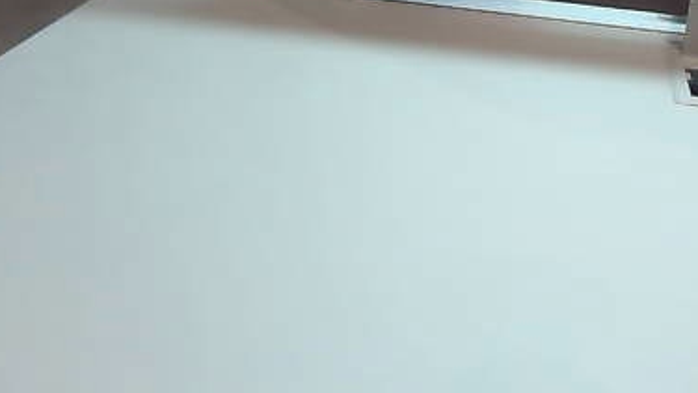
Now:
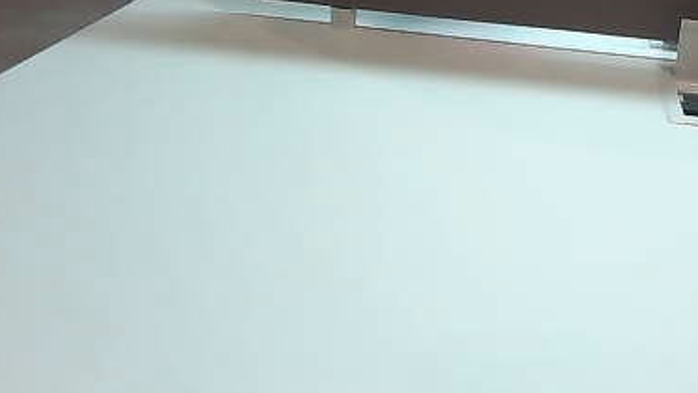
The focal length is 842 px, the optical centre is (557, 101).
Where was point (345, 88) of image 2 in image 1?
[351, 65]
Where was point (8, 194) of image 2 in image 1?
[17, 183]
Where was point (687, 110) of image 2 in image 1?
[695, 90]
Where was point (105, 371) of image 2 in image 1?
[117, 375]
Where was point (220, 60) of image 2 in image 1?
[225, 34]
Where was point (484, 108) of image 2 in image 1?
[491, 88]
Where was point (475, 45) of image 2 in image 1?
[481, 17]
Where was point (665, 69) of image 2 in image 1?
[673, 44]
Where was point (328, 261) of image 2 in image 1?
[335, 256]
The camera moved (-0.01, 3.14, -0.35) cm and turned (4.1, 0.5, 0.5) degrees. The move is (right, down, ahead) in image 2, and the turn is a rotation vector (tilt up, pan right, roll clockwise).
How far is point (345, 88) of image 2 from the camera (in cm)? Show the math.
In image 1: (351, 65)
Lens distortion: small
With the camera's turn undone = (351, 65) rotated by (-4.1, -0.5, -0.5) degrees = (343, 127)
Disparity in y = 127 - 88 = 39 px
Pixels from centre = 127 - 101 = 26 px
Depth = (focal length * move down - pixels from centre * move ahead) / disparity = (842 * 3.14 - 26 * (-0.35)) / 39 = (2643.88 - (-9.1)) / 39 = 2652.98 / 39 = 68.0 cm
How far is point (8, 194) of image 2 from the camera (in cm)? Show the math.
In image 1: (17, 183)
Lens distortion: small
With the camera's turn undone = (17, 183) rotated by (-4.1, -0.5, -0.5) degrees = (2, 250)
Disparity in y = 250 - 194 = 56 px
Pixels from centre = 250 - 101 = 149 px
Depth = (focal length * move down - pixels from centre * move ahead) / disparity = (842 * 3.14 - 149 * (-0.35)) / 56 = (2643.88 - (-52.15)) / 56 = 2696.03 / 56 = 48.1 cm
